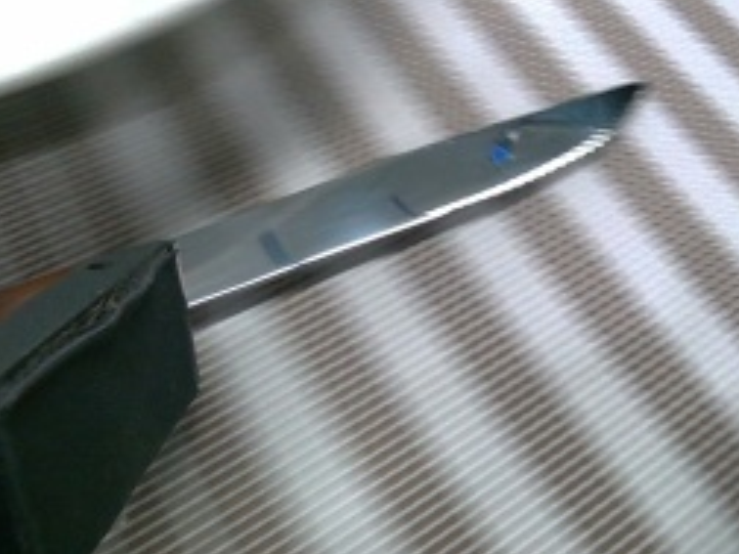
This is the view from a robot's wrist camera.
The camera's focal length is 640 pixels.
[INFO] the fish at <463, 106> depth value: no fish in view
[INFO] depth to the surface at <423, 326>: 109 mm
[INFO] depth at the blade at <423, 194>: 119 mm
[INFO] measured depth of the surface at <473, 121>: 128 mm
